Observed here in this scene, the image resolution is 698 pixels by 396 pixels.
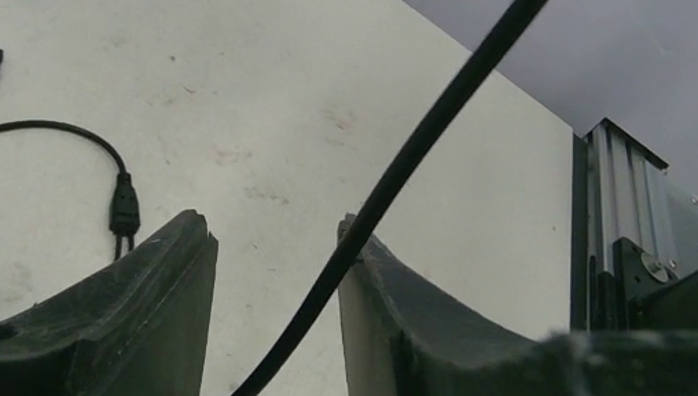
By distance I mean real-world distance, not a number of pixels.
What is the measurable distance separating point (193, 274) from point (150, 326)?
0.031 m

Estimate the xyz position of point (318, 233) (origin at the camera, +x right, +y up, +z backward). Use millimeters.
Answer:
(-20, -21, -366)

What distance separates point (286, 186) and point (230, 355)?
0.123 meters

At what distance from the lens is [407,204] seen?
17.05 inches

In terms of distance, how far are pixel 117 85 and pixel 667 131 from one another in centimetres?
62.3

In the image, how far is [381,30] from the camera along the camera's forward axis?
0.570 metres

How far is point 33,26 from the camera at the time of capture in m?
0.335

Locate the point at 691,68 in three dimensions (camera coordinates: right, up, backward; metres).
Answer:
(0.367, 0.141, -0.665)

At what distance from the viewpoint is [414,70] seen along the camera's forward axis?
558 mm

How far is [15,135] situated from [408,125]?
302 mm

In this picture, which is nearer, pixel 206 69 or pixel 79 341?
pixel 79 341

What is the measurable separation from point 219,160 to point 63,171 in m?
0.093

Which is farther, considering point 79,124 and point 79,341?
point 79,124

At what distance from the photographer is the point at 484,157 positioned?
0.530 metres

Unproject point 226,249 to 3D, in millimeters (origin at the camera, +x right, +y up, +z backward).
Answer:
(-67, -28, -321)

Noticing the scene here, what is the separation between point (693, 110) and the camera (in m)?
0.691

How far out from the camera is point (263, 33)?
461 mm

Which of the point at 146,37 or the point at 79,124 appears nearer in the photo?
the point at 79,124

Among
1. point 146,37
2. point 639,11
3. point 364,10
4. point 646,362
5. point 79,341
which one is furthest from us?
point 639,11

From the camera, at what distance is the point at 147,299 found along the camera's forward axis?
0.293ft

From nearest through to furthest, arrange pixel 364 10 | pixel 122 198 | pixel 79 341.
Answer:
pixel 79 341 → pixel 122 198 → pixel 364 10

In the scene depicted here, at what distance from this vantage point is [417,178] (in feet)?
1.500

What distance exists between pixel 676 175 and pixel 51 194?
0.703 meters
